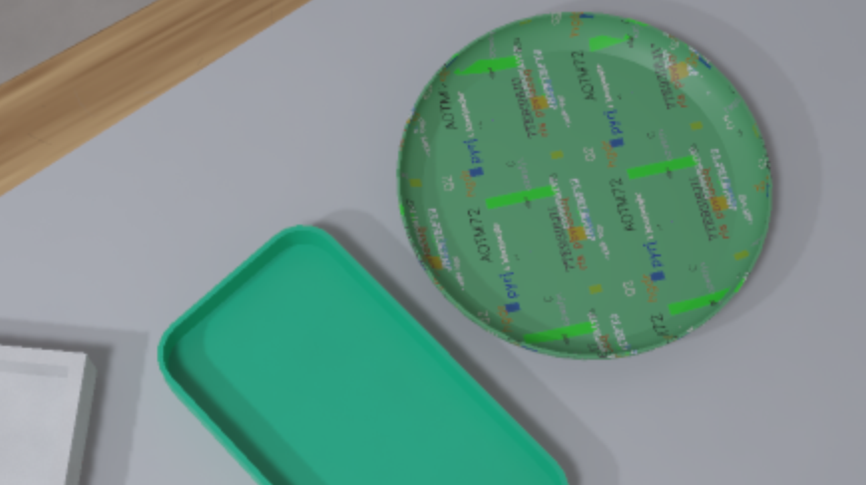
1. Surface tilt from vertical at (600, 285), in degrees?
90 degrees.
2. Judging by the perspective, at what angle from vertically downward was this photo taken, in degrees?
21 degrees.
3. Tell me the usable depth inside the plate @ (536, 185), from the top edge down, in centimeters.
1.3 centimeters.
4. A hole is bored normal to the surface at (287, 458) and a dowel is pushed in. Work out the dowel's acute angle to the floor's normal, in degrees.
0 degrees.
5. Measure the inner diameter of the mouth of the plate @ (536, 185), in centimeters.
14.0 centimeters.
